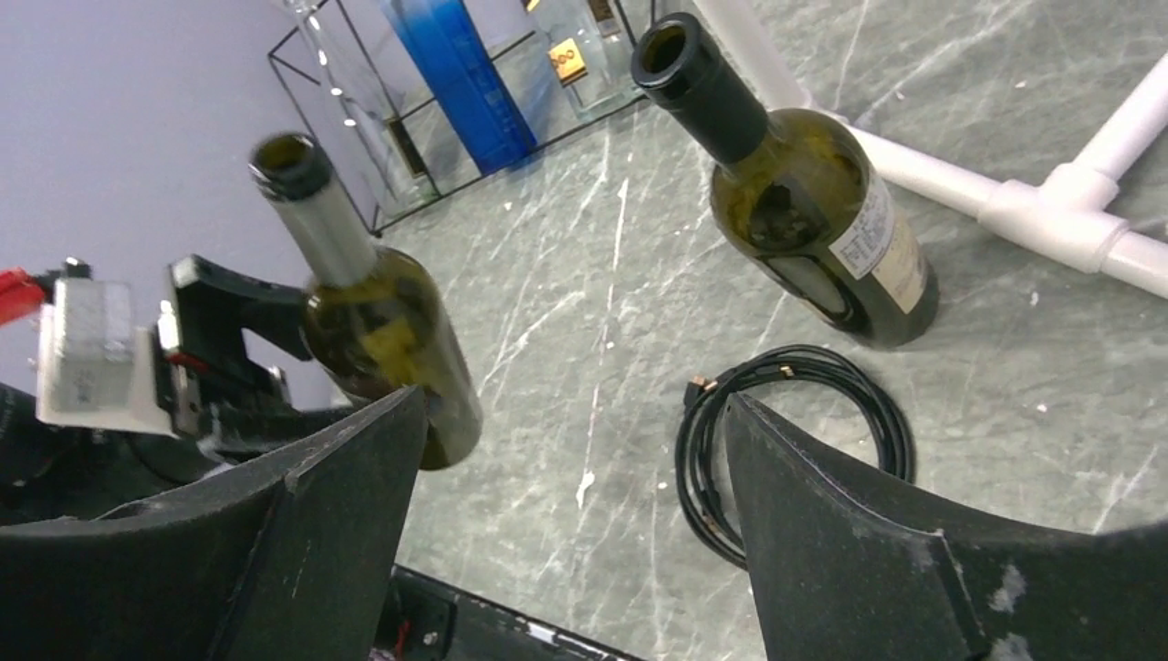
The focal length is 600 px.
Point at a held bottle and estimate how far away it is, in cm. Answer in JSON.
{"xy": [378, 324], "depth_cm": 29.3}
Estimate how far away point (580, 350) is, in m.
0.590
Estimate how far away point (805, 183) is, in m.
0.258
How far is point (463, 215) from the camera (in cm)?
78.5
